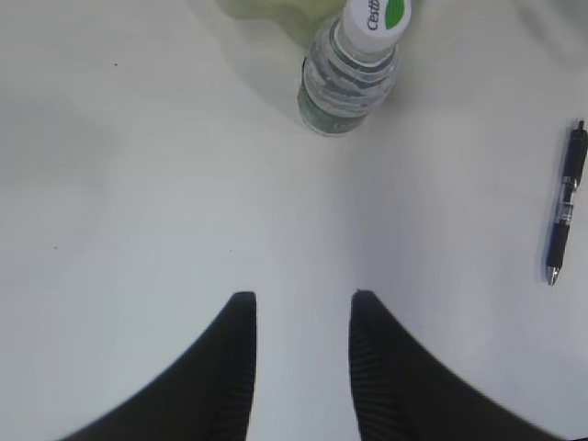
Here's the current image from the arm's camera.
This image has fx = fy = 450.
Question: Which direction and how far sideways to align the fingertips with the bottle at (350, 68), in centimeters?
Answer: right 2.8 centimetres

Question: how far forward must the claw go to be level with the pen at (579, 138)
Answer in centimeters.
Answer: 29.8 centimetres

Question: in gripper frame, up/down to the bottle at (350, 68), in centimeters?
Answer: up 5.6 centimetres

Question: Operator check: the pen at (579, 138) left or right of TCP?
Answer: right

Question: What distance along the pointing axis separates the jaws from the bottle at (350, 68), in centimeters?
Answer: 17.1 centimetres

